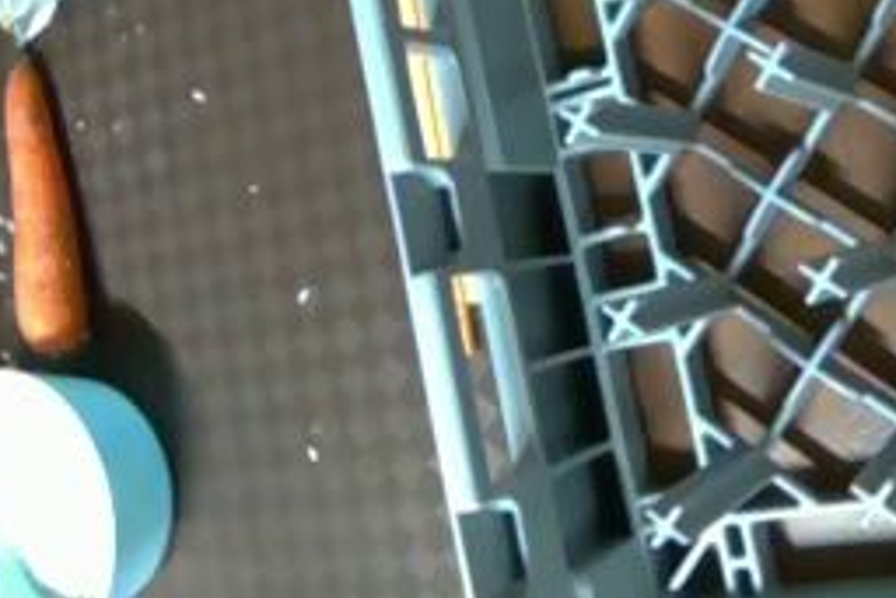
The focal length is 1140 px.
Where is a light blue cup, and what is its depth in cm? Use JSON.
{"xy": [40, 442], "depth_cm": 49.7}
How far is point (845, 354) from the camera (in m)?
0.354
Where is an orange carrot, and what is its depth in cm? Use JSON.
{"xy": [47, 243], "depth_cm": 50.0}
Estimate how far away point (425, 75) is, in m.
0.350
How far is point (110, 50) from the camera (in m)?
0.512
